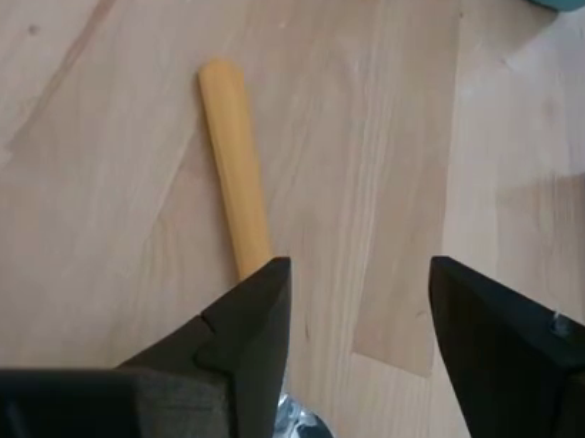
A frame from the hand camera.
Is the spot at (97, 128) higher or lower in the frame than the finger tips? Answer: Higher.
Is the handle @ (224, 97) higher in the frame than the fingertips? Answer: Yes.
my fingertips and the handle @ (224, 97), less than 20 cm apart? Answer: Yes.
